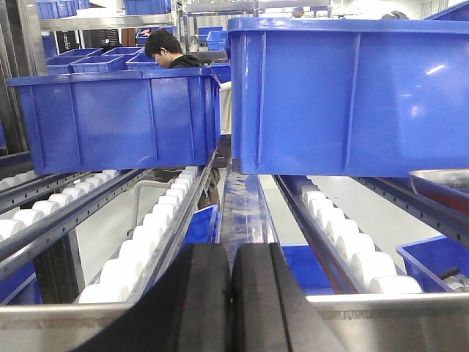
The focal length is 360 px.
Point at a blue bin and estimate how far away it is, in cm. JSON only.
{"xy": [119, 120], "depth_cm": 63.5}
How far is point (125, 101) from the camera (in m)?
0.628
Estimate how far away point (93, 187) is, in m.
0.559
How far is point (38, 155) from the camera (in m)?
0.650
